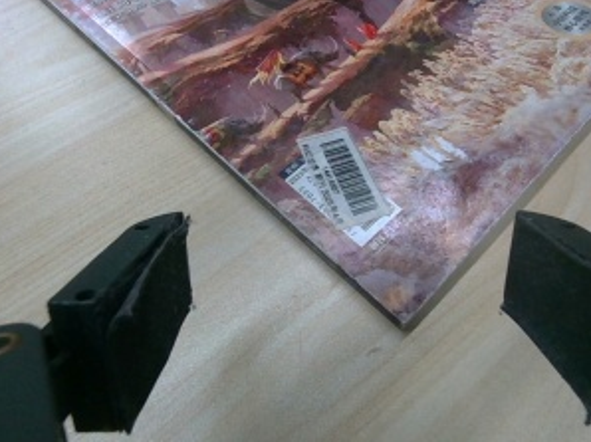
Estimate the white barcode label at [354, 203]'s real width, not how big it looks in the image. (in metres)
Around 0.019 m
